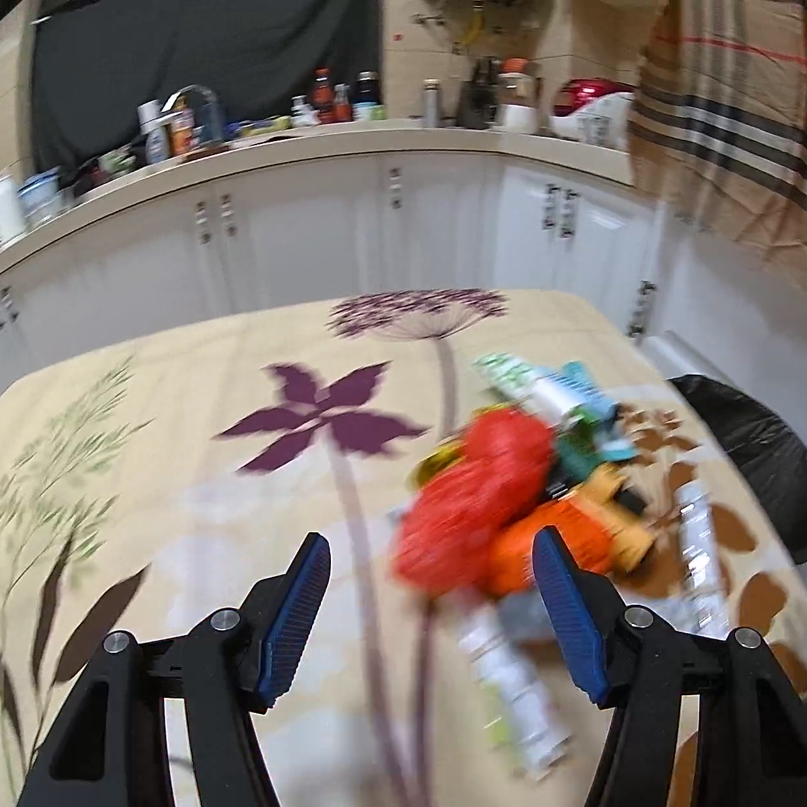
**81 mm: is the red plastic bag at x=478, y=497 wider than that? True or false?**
false

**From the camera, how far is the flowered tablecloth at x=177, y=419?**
about 255 mm

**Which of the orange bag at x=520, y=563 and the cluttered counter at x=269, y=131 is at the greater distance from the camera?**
the cluttered counter

